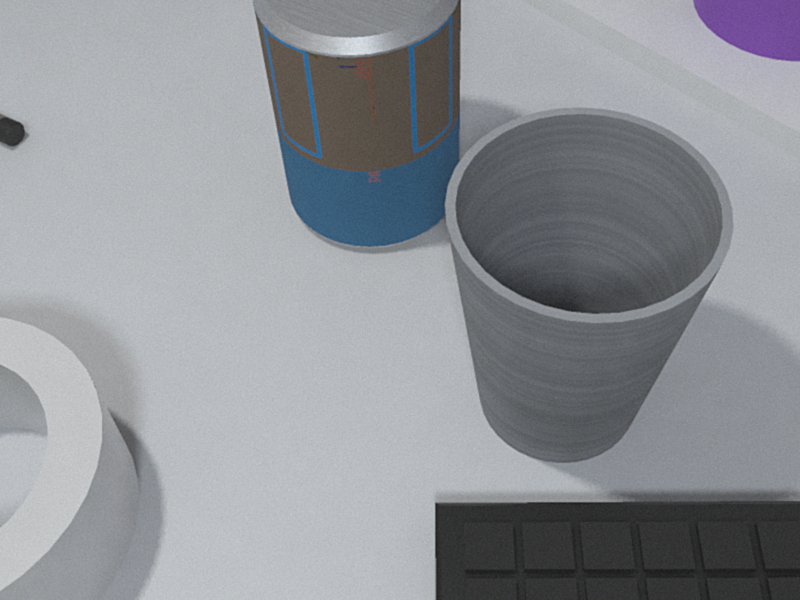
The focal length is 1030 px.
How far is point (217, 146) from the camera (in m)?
0.47
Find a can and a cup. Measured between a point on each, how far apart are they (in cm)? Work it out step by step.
Can: at (365, 112), depth ≈ 36.5 cm
Cup: at (580, 250), depth ≈ 36.6 cm
Difference in the image plane ≈ 9.1 cm
Depth difference = 36.6 - 36.5 = 0.1 cm
Straight-line distance = √(difference in the image plane² + depth difference²) = √(9.1² + 0.1²) = 9.1 cm
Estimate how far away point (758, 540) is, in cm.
33.3
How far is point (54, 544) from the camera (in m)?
0.31
